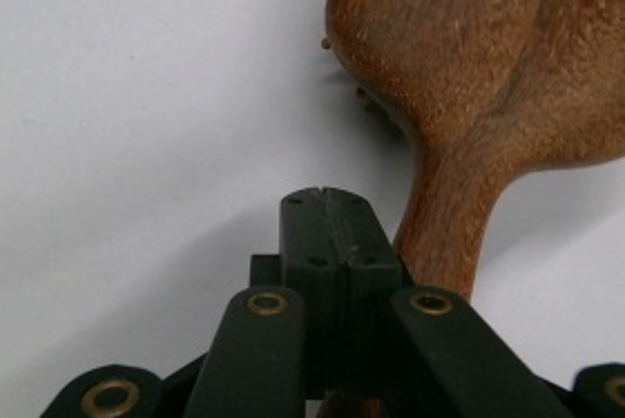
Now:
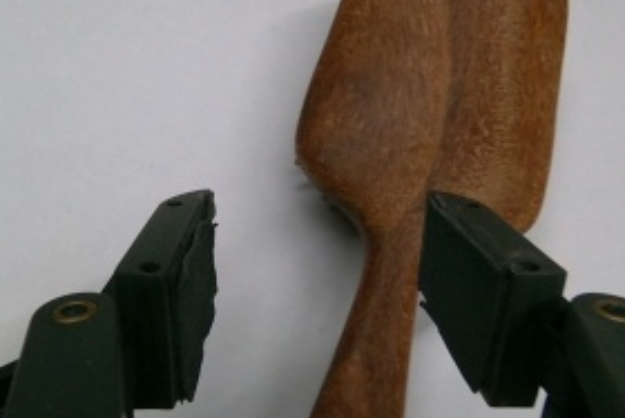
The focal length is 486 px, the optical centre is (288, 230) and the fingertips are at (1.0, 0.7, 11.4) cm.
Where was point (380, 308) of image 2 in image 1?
[435, 247]
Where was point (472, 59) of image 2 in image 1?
out of view
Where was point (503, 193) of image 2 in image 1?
[615, 94]
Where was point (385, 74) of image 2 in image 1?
out of view
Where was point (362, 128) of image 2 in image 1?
out of view
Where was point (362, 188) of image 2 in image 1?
[419, 80]
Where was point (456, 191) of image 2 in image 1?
[552, 88]
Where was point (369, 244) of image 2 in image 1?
[422, 158]
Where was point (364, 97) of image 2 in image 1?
out of view
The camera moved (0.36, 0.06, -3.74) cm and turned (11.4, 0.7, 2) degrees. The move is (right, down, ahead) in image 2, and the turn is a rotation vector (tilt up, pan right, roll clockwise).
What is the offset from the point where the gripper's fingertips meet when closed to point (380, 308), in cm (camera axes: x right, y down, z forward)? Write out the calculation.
Match in image 1: (435, 247)
Lens distortion: small
Without the rotation = (435, 247) rotated by (-11.4, -0.7, -2) degrees = (435, 340)
Shift in x = 435 - 380 = 55 px
Pixels from centre = 435 - 288 = 147 px
Depth = (focal length · move right - pixels from centre · move ahead) / shift = (486 · 0.36 - 147 · (-3.74)) / 55 = (174.96 - (-549.78)) / 55 = 724.74 / 55 = 13.2 cm
Right of the camera = (x - centre x) · depth / focal length = (380 - 288) · 13.2 / 486 = 2.5 cm
Down from the camera = (y - centre y) · depth / focal length = (308 - 230) · 13.2 / 486 = 2.1 cm
Offset = (right, down, depth) - fingertips = (2.5, 2.1, 13.2) - (1.0, 0.7, 11.4) = (1.5, 1.4, 1.8) cm
Would closing now pinch that exact spot? no
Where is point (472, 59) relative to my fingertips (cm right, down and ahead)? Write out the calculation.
Match in image 1: out of view, so can't triangulate
Estimated depth ≈ 15.8 cm
Right of the camera = (x - centre x) · depth / focal length = (472 - 288) · 15.8 / 486 = 6.0 cm
Down from the camera = (y - centre y) · depth / focal length = (59 - 230) · 15.8 / 486 = -5.6 cm
Offset = (right, down, depth) - fingertips = (6.0, -5.6, 15.8) - (1.0, 0.7, 11.4) = (5.0, -6.3, 4.4) cm
Would closing now pinch that exact spot? no
